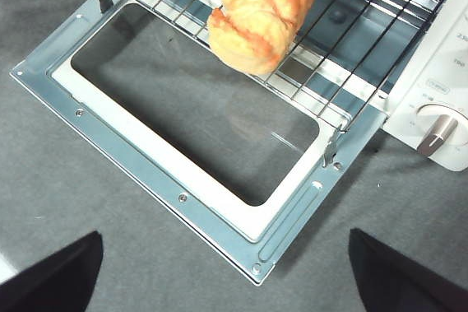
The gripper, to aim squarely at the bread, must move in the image up.
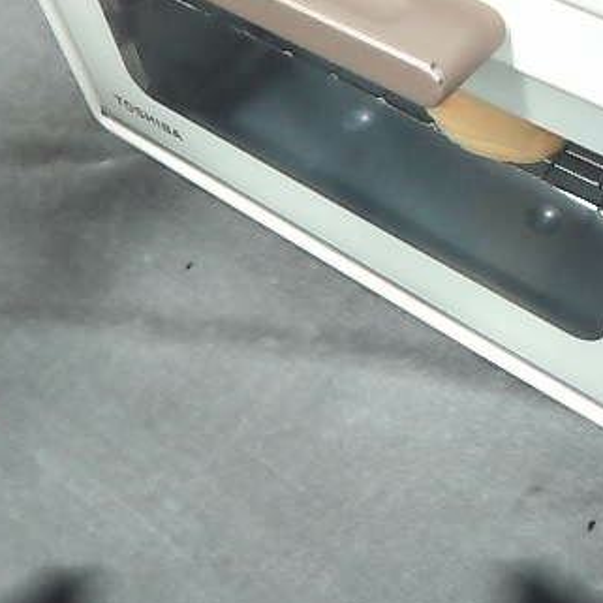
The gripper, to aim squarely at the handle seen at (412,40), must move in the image up.
